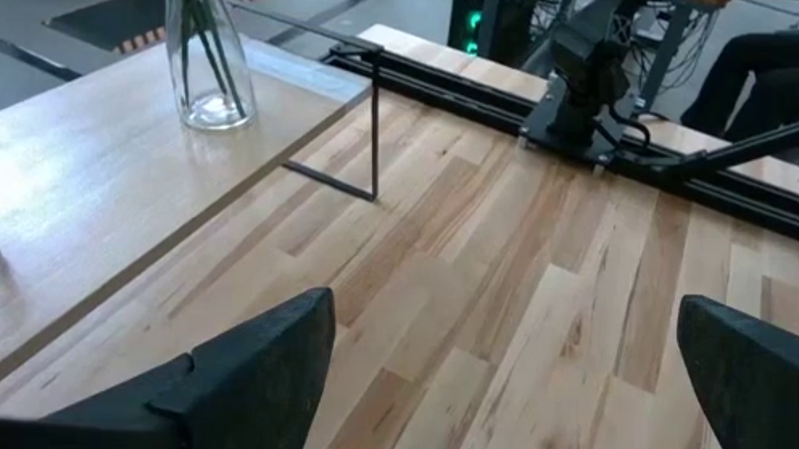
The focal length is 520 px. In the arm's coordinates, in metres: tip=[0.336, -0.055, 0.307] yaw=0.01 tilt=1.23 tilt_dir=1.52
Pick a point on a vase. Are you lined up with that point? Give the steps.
Vase: pixel (213, 92)
Spot straight below the gripper: below the picture
Gap right in the picture ≈ -0.185 m
Gap up in the picture ≈ 0.300 m
Picture right, in the arm's axes = (cos(yaw), sin(yaw)) = (cos(0.01), sin(0.01)) = (1.000, 0.010)
Picture up, in the arm's axes = (-sin(yaw), cos(yaw)) = (-0.010, 1.000)
Move = gap right × picture right + gap up × picture up = -0.185 × (1.000, 0.010) + 0.300 × (-0.010, 1.000) = (-0.188, 0.298) m
New position = tip + move = (0.336, -0.055) + (-0.188, 0.298) = (0.148, 0.243) m
Distance to move = √((-0.188)² + 0.298²) = 0.352 m
Lined up (within 0.02 m)? 0.352 ≥ 0.02, so no
